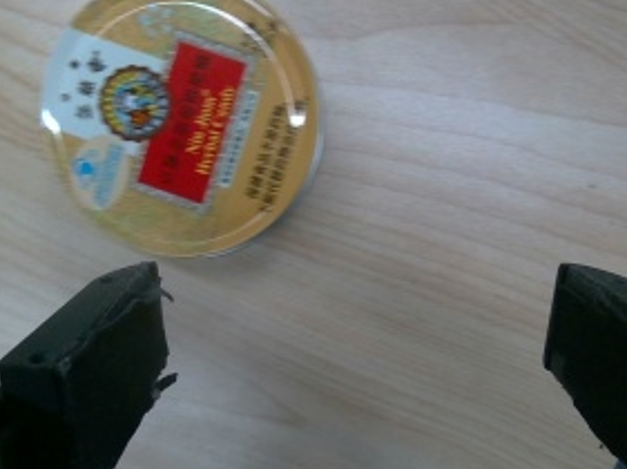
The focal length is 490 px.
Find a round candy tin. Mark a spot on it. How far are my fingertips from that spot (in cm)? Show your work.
Where the fingertips would meet: pixel (354, 289), depth ≈ 11.2 cm
Round candy tin: pixel (179, 106), depth ≈ 12.0 cm
Ahead = object depth - fingertip depth = 12.0 - 11.2 = 0.8 cm
Right of the fingertips ≈ -4.3 cm
Down from the fingertips ≈ -4.5 cm
Distance = √(ahead² + right² + down²) = √(0.8² + (-4.3)² + (-4.5)²) = 6.3 cm
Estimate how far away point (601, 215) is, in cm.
14.6
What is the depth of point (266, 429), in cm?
15.5
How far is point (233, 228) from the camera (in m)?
0.123
